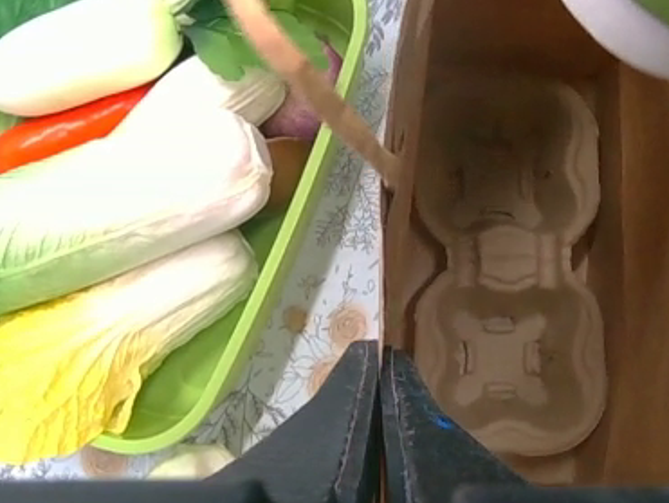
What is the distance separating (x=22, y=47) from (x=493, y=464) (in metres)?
0.440

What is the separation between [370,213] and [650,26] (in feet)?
1.205

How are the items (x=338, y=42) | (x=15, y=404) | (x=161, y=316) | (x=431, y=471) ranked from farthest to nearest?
(x=338, y=42), (x=161, y=316), (x=15, y=404), (x=431, y=471)

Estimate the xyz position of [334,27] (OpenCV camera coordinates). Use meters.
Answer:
(0.001, -0.157, 0.504)

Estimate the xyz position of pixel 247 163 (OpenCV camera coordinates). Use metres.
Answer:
(-0.047, -0.048, 0.397)

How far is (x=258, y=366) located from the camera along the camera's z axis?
50.7 centimetres

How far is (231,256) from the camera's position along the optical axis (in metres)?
0.458

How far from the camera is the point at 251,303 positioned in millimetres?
431

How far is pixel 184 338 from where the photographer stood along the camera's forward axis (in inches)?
18.50

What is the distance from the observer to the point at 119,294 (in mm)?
442

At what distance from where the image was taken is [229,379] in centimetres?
43.5

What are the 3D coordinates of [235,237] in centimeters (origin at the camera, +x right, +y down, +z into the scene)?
(-6.3, -0.9, 46.4)

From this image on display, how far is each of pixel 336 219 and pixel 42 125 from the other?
20.2 centimetres

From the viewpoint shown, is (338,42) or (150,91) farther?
(338,42)

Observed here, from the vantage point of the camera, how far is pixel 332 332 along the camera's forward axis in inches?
19.54

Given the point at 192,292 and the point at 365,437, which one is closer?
the point at 365,437

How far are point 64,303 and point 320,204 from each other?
0.185m

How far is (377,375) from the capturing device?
0.121 m

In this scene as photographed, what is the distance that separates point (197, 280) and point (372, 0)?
25.4 cm

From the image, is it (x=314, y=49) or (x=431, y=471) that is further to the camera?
(x=314, y=49)

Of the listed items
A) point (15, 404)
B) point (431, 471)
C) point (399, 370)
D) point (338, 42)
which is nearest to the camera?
point (431, 471)

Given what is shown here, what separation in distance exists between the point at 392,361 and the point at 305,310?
37.9 centimetres

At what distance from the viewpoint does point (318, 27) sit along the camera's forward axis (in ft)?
1.706
